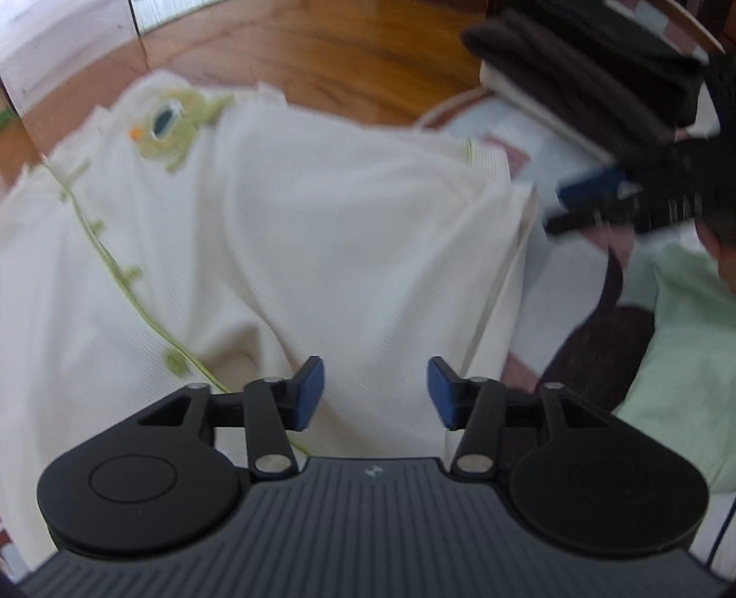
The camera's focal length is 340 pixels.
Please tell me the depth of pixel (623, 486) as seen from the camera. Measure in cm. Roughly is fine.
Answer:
approx. 4cm
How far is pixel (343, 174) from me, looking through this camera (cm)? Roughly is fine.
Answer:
approx. 27cm
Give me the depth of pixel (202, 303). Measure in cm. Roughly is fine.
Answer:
approx. 22cm
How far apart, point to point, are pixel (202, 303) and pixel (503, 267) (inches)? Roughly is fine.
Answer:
approx. 9in
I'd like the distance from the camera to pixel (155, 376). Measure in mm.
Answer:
approx. 205mm
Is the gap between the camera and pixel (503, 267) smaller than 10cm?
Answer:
nope
